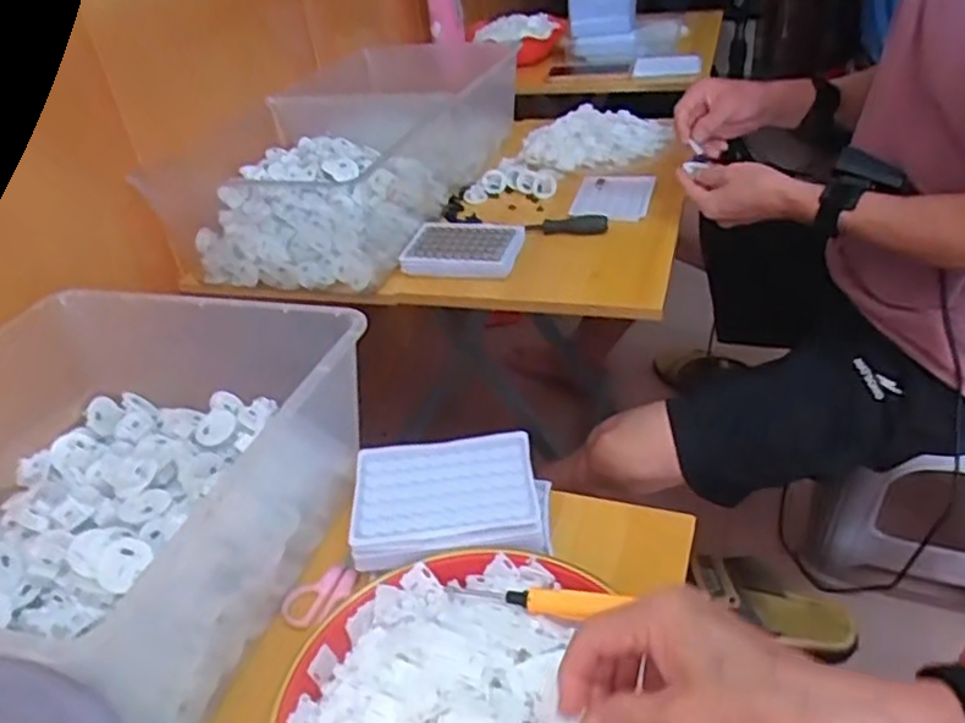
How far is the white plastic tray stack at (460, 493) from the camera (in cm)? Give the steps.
Edge pixels: (348, 539), (546, 517)
Actual size ~ 14.8 cm
Size in pixels = sqrt((546 - 348)**2 + (539 - 517)**2) = 199 px
Focal length ~ 760 px
Depth = focal length * actual size / size in pixels = 760 * 14.8 / 199 = 56.5 cm
